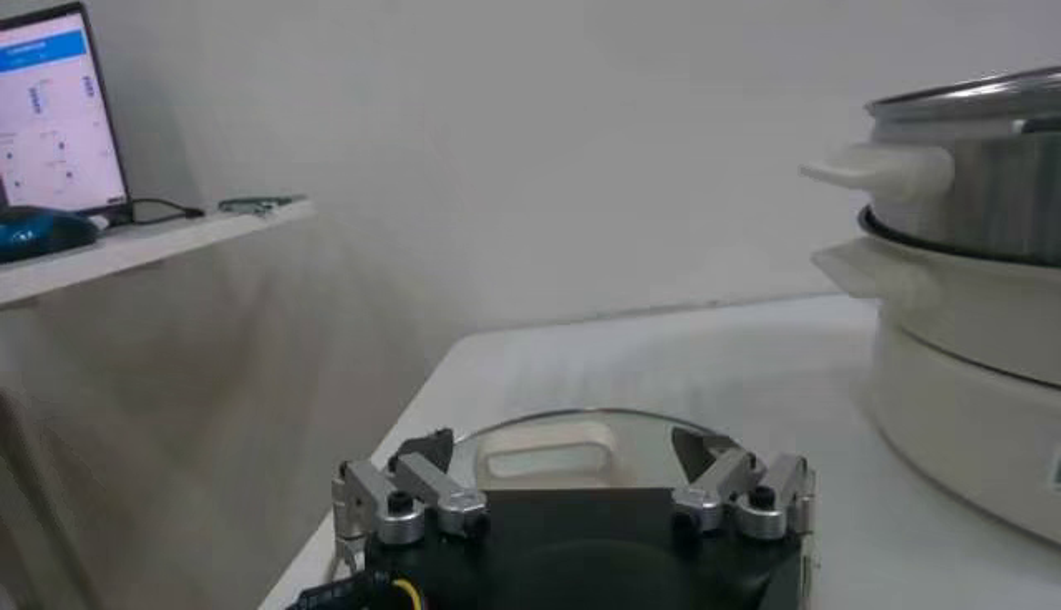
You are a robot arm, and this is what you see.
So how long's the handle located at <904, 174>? That's around 80 mm.
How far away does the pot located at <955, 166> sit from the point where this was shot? Close to 253 mm.
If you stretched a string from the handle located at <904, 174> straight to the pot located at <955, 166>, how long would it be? Just about 20 mm.
